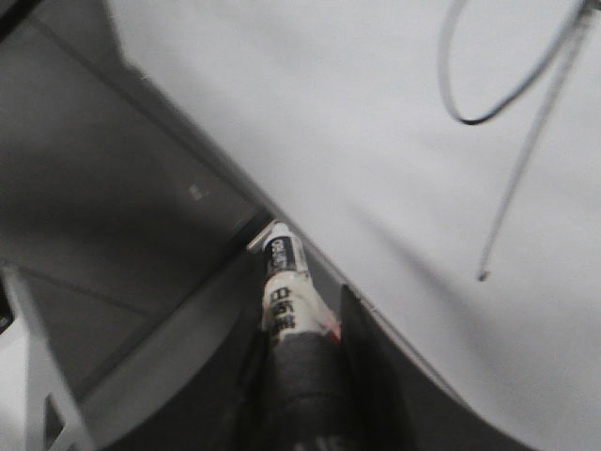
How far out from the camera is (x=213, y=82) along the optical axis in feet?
1.625

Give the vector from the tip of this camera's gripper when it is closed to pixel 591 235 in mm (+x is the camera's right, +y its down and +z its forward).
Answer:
(123, -23, 84)

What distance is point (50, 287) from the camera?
1014mm

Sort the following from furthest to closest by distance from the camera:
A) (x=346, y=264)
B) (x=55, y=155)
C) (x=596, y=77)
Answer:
(x=55, y=155), (x=346, y=264), (x=596, y=77)

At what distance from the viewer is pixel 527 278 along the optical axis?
0.239 m

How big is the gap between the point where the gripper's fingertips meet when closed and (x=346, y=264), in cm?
29.1

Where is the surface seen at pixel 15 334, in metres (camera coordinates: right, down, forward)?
(-0.271, 0.115, 0.449)

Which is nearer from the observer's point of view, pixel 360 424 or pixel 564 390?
pixel 360 424

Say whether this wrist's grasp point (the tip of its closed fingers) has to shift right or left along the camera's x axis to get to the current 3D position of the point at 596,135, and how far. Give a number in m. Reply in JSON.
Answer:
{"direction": "right", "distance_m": 0.114}

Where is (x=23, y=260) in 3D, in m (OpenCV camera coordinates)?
(-0.546, 0.092, 0.933)

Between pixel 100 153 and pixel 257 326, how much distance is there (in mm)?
879

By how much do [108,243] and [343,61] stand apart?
87.8 centimetres

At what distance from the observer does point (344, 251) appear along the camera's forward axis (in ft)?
1.314

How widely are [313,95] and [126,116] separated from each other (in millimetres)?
635

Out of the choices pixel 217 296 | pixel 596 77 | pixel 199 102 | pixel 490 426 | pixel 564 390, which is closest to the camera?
pixel 490 426

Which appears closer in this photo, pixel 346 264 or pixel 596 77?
pixel 596 77

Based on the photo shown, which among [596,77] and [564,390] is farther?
[564,390]

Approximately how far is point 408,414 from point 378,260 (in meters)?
0.295

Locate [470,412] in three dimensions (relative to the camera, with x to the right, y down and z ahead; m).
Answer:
(0.025, 0.029, 0.069)

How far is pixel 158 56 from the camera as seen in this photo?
617 mm

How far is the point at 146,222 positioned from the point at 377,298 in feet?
2.610

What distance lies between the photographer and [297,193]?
435 millimetres

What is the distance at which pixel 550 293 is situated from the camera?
0.230 meters

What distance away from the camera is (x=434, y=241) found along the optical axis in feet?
0.952

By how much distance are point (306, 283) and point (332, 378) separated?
2.00 inches

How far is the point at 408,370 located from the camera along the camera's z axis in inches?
3.10

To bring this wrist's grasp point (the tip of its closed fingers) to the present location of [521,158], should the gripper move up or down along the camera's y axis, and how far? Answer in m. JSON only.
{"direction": "up", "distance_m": 0.058}
